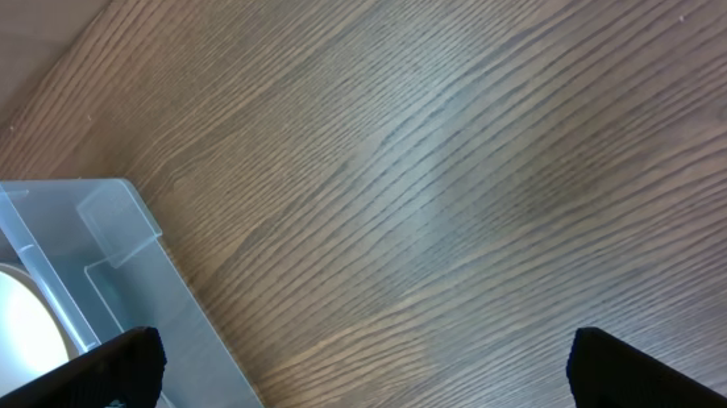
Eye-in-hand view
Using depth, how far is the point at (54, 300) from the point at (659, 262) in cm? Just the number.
42.3
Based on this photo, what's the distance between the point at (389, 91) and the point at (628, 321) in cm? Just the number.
25.1
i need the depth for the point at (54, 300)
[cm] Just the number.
28.8
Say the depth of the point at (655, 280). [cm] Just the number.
30.9
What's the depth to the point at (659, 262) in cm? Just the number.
30.6
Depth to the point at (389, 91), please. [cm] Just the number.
33.6
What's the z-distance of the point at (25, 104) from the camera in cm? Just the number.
43.8
